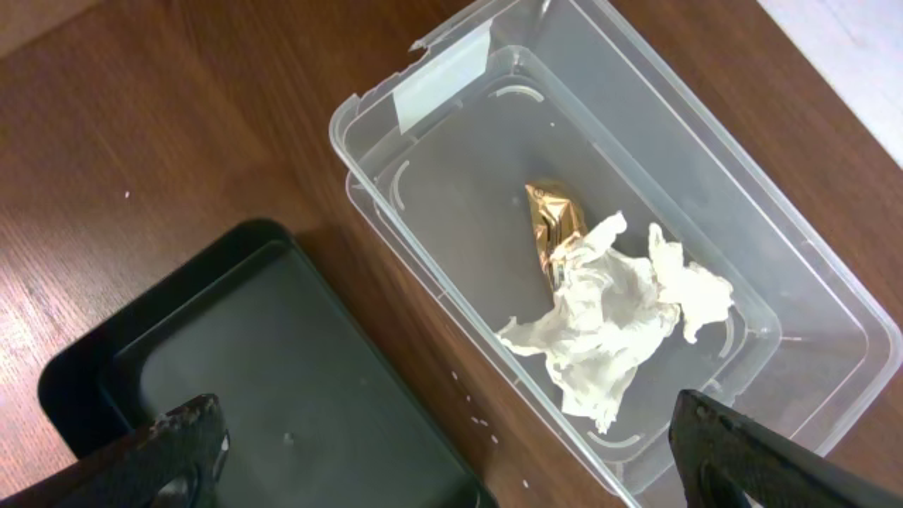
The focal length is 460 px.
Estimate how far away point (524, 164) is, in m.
0.368
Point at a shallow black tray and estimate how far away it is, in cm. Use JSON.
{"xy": [240, 332], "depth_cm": 33.6}
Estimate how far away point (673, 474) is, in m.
0.344
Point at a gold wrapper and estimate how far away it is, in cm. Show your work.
Pixel: (556, 212)
Edge pixels: (534, 238), (586, 227)
Apparent size = √((586 − 534)² + (238 − 227)²) = 53 px
Physical size ≈ 3.9 cm
Distance = focal length × physical size / apparent size = 460 × 3.9 / 53 = 33.8 cm
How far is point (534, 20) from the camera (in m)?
0.327
